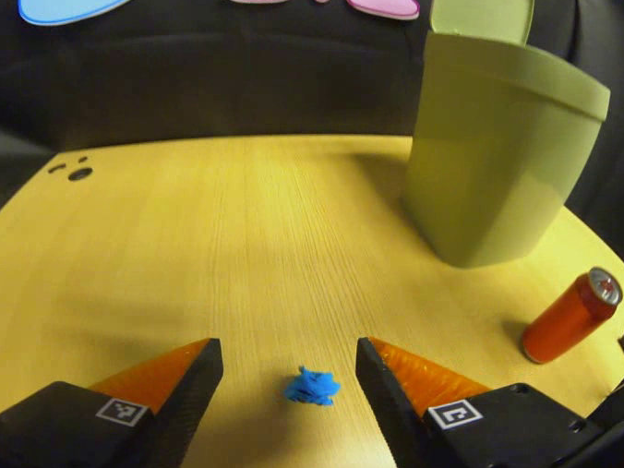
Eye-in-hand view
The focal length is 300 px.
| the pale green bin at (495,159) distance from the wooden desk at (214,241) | 31cm |
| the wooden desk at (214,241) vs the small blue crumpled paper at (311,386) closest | The small blue crumpled paper |
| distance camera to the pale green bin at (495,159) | 24cm |
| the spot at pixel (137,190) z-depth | 39cm |
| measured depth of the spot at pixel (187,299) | 26cm |
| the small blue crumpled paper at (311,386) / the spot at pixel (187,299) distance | 15cm |
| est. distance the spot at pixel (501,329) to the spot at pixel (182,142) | 63cm |
